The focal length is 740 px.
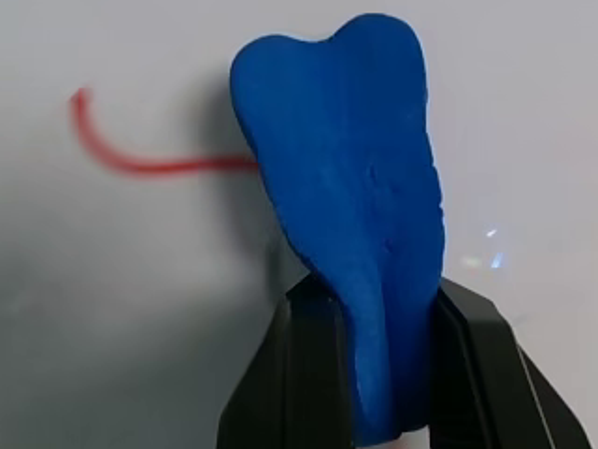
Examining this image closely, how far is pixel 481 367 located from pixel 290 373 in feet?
0.081

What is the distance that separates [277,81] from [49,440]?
110 millimetres

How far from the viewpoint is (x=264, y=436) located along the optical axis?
0.275ft

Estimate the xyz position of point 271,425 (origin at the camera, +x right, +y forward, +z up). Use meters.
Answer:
(-0.003, 0.085, -0.023)

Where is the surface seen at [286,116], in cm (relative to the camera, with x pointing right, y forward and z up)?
(-0.2, 11.7, 1.7)

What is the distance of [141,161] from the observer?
161 millimetres

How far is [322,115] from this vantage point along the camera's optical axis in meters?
0.118

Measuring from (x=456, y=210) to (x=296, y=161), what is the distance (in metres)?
0.048

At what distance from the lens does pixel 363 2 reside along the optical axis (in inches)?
5.87

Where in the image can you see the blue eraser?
(346,189)

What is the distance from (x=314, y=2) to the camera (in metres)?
0.151

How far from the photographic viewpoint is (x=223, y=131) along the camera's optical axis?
156 millimetres

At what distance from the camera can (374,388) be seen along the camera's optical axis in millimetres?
112

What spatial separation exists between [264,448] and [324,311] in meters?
0.028

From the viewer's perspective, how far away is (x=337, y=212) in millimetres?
114
